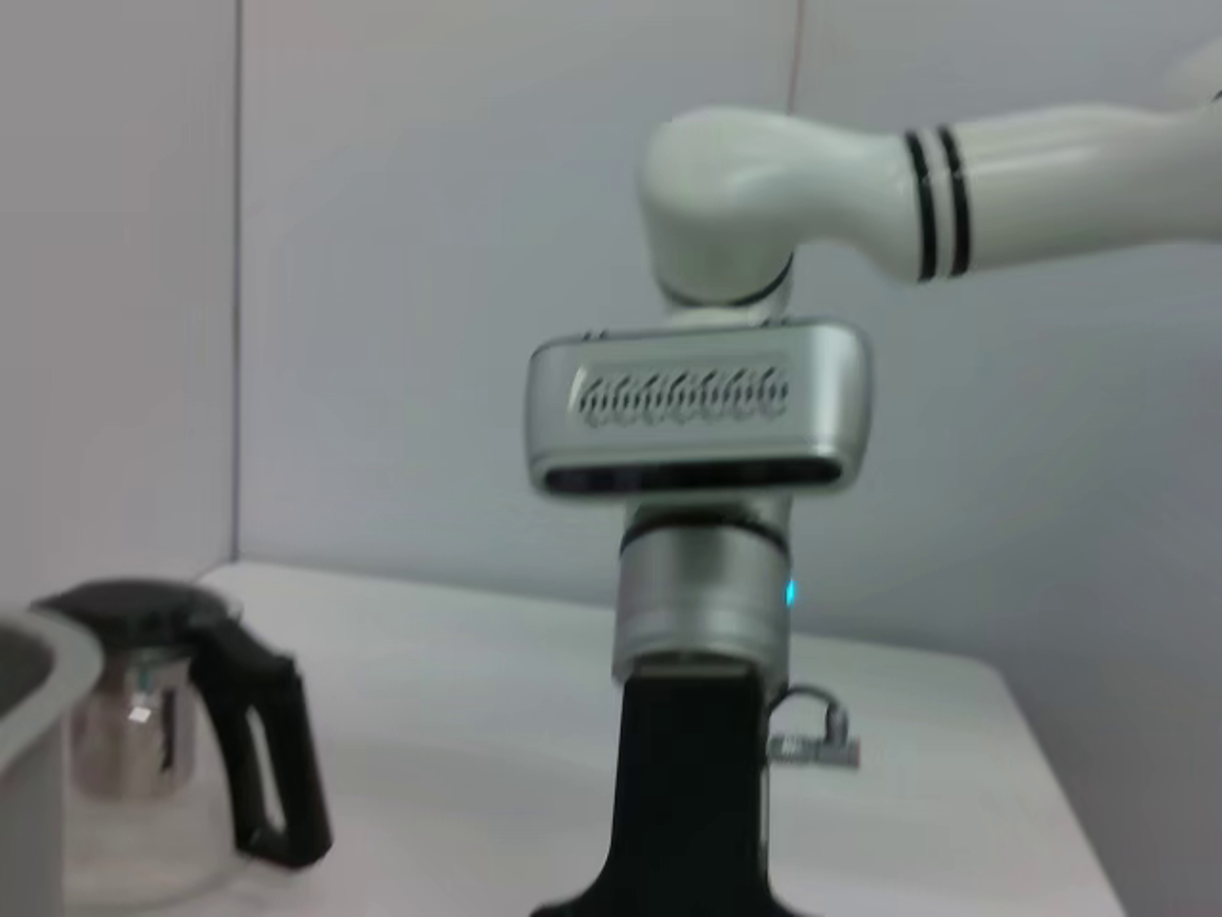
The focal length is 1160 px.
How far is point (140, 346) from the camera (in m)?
0.74
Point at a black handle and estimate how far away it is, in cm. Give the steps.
Position in the image: (239, 677)
Edge pixels: (230, 620), (296, 867)
Apparent size = sqrt((296 - 230)^2 + (867 - 620)^2) = 256 px
Real size: about 10.5 cm
Distance from the camera = focal length * real size / apparent size = 1160 * 10.5 / 256 = 47.6 cm
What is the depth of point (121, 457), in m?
0.72
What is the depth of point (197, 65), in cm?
76.7
